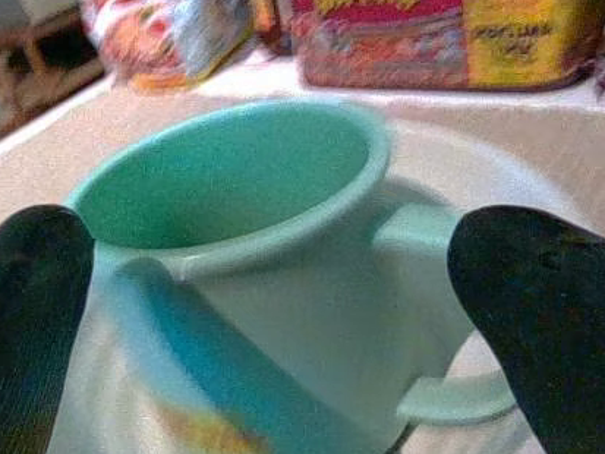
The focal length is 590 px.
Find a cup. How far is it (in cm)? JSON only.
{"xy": [270, 278], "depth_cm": 11.2}
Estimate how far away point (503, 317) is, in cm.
8.5
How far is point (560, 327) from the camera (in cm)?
7.3
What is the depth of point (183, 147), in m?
0.175
